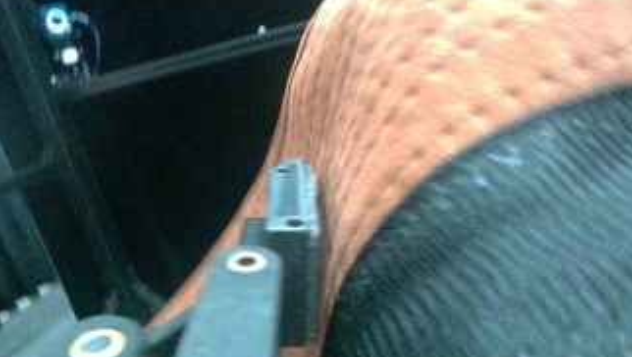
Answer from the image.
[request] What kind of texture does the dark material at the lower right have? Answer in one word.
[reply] Ribbed
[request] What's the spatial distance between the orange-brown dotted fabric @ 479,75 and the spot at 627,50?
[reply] 0.022 m.
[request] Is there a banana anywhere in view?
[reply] No, there's no banana in view.
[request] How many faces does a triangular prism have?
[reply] Five faces
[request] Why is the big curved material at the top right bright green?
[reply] It isn't green; that material is orange-brown.
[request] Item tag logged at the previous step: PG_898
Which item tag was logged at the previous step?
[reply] PG_898
